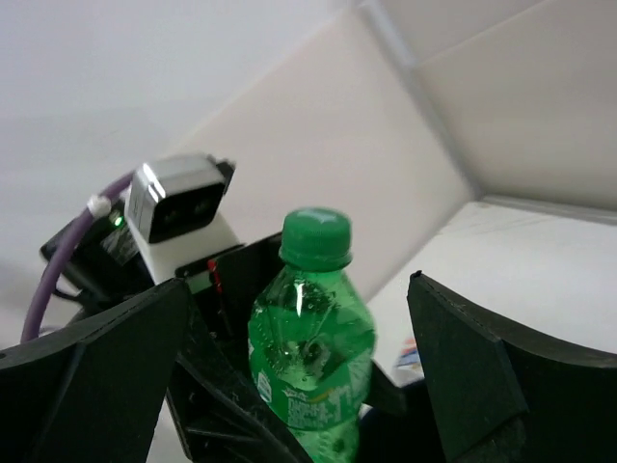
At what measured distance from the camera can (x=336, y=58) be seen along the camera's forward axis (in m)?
0.821

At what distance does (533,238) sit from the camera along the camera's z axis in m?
0.746

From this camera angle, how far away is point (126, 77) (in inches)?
27.69

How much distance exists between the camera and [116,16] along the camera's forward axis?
684 millimetres

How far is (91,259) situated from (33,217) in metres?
0.579

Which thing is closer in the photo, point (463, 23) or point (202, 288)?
point (202, 288)

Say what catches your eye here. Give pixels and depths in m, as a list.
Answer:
- bottle (309,348): 0.167 m

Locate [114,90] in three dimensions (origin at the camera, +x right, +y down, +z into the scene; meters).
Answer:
(-0.364, -0.267, 0.700)

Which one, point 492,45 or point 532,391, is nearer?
point 532,391

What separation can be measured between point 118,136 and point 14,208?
22.1cm

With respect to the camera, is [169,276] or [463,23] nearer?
[169,276]

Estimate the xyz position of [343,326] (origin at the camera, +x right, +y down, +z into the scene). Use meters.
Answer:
(0.015, 0.041, 0.170)

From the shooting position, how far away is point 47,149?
0.680 meters

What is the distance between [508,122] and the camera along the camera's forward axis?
0.755m

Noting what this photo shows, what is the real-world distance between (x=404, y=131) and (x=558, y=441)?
0.901m

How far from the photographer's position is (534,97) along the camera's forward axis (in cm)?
66.8

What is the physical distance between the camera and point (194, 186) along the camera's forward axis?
0.194 m

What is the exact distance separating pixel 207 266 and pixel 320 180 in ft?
2.116
